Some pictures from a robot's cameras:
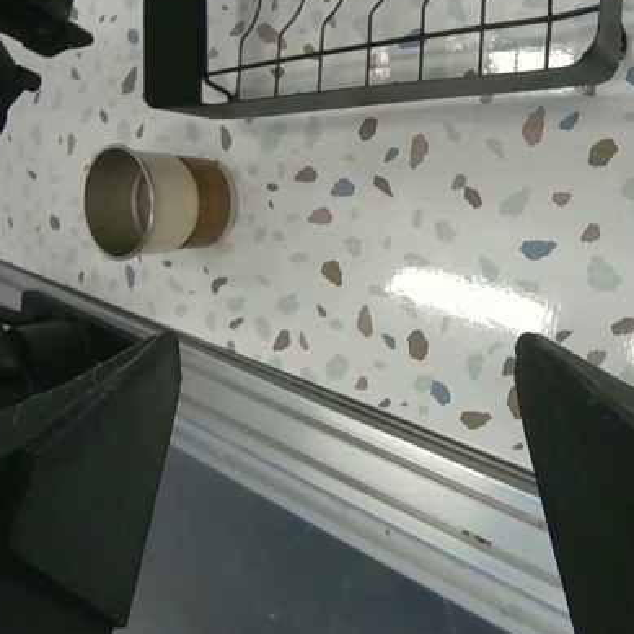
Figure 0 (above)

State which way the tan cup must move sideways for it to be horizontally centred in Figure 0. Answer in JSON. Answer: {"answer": "right"}
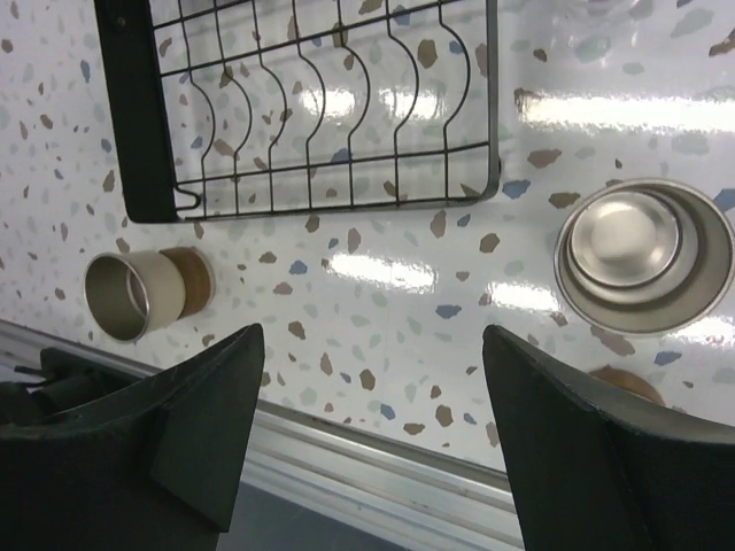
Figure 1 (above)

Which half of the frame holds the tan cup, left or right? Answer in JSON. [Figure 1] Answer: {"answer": "left"}
